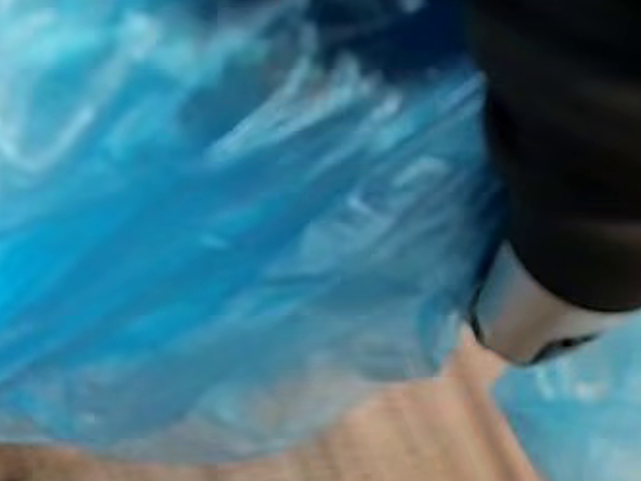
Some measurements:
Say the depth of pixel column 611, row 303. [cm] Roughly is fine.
6 centimeters
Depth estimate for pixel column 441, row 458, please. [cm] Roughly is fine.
78 centimeters
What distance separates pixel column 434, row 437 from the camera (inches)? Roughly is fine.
31 inches
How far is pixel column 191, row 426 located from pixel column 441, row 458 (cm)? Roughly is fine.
72 centimeters
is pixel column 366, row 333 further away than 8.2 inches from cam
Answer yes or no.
no
